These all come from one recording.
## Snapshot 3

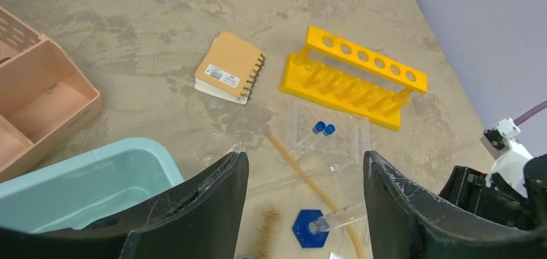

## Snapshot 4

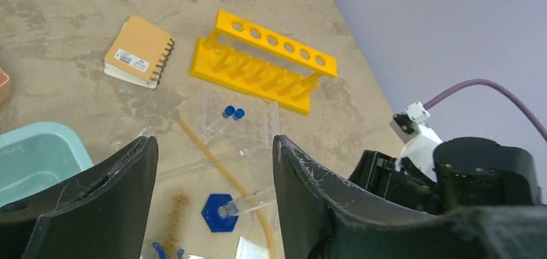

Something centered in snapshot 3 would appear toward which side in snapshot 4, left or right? left
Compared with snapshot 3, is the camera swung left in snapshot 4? no
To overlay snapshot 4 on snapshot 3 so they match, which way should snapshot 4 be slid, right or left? right
